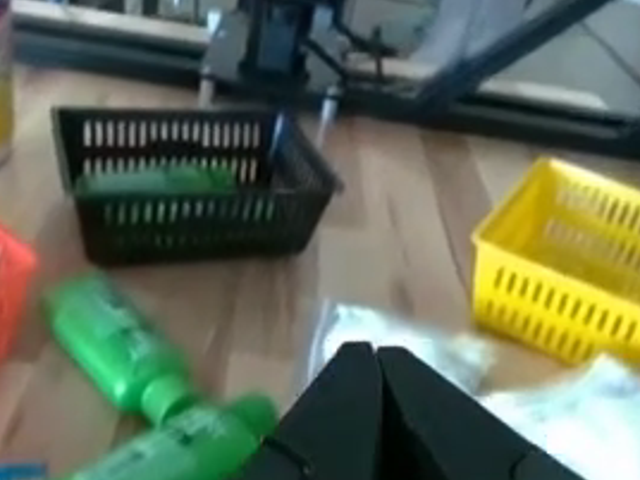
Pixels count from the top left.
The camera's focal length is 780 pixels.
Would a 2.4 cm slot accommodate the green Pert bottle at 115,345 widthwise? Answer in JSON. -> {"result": false}
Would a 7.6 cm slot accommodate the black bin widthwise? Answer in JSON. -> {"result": false}
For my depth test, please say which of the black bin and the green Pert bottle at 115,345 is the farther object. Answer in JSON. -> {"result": "black bin"}
